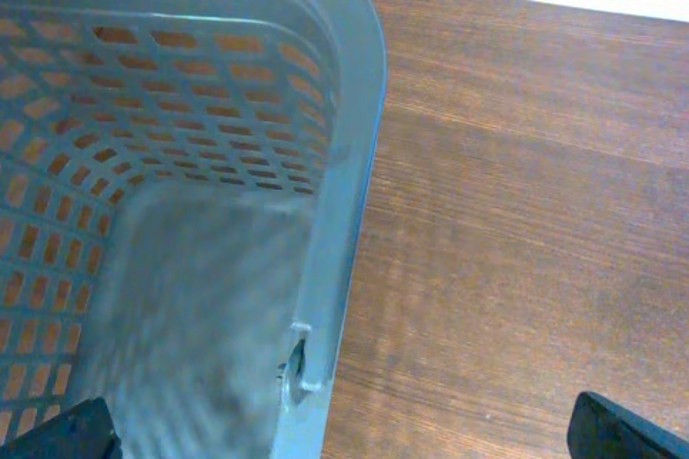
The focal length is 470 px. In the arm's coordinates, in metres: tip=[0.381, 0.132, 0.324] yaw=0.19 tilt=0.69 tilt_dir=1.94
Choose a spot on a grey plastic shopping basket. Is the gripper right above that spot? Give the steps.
Grey plastic shopping basket: pixel (117, 127)
Spot straight below the gripper: (397, 376)
Offset right in the picture ≈ -0.200 m
Offset up in the picture ≈ 0.182 m
Picture right, in the arm's axes = (cos(yaw), sin(yaw)) = (cos(0.19), sin(0.19)) = (0.982, 0.189)
Picture up, in the arm's axes = (-sin(yaw), cos(yaw)) = (-0.189, 0.982)
Move = offset right · picture right + offset up · picture up = -0.200 · (0.982, 0.189) + 0.182 · (-0.189, 0.982) = (-0.231, 0.141) m
Goal = tip + move = (0.381, 0.132) + (-0.231, 0.141) = (0.150, 0.273) m
Distance to move = √((-0.231)² + 0.141²) = 0.271 m
Lined up (within 0.02 m)? 0.271 ≥ 0.02, so no
